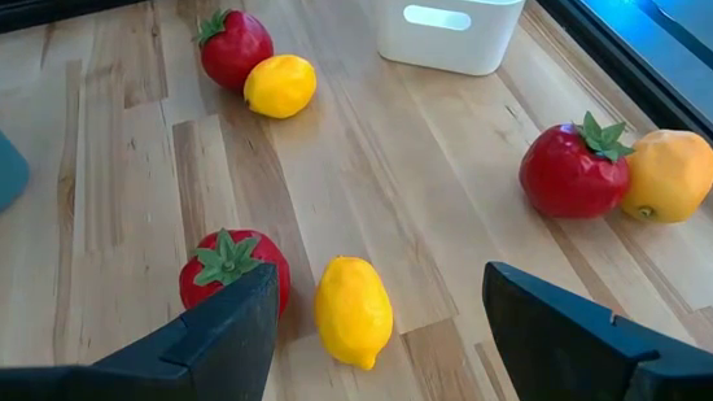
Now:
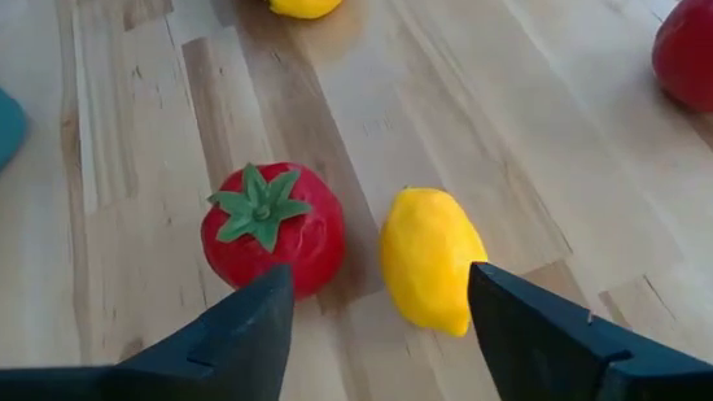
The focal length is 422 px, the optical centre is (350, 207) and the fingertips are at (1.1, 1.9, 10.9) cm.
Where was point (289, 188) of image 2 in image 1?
[251, 249]
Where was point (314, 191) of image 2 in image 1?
[269, 253]
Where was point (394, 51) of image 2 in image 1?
[341, 149]
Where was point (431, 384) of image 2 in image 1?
out of view
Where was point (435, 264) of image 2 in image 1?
[352, 313]
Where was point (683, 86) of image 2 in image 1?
[537, 199]
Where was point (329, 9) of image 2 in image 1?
[294, 112]
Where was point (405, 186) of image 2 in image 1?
[338, 255]
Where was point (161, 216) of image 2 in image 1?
[140, 263]
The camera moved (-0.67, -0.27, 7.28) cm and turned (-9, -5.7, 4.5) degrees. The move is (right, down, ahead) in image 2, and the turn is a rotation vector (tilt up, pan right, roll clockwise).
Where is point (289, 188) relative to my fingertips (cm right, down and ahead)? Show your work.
Same point in image 1: (251, 249)
Lens distortion: small
With the camera's turn undone = (251, 249) rotated by (9, 5.7, -4.5) degrees = (296, 188)
Disparity in x = 296 - 289 = 7 px, too small to triangulate
Depth ~ 18.4 cm
Right of the camera = (x - centre x) * depth / focal length = (289 - 350) * 18.4 / 422 = -2.7 cm
Down from the camera = (y - centre y) * depth / focal length = (188 - 207) * 18.4 / 422 = -0.8 cm
Offset = (right, down, depth) - fingertips = (-2.7, -0.8, 18.4) - (1.1, 1.9, 10.9) = (-3.8, -2.7, 7.5) cm
Between the fingers? no
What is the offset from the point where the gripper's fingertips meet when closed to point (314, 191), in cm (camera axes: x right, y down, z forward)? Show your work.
Same point in image 1: (269, 253)
Lens distortion: small
With the camera's turn undone = (269, 253) rotated by (9, 5.7, -4.5) degrees = (313, 191)
Disparity in x = 313 - 314 = -1 px, too small to triangulate
Depth ~ 19.1 cm
Right of the camera = (x - centre x) * depth / focal length = (314 - 350) * 19.1 / 422 = -1.6 cm
Down from the camera = (y - centre y) * depth / focal length = (191 - 207) * 19.1 / 422 = -0.7 cm
Offset = (right, down, depth) - fingertips = (-1.6, -0.7, 19.1) - (1.1, 1.9, 10.9) = (-2.7, -2.6, 8.2) cm
Between the fingers? no
